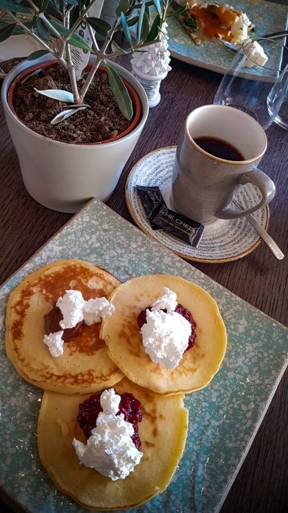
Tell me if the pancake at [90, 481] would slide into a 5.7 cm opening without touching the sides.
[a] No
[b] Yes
a
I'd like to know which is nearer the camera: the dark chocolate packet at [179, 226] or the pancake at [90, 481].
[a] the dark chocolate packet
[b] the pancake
b
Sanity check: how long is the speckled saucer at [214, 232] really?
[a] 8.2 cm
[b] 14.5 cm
b
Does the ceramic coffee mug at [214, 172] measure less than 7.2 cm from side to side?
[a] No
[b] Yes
a
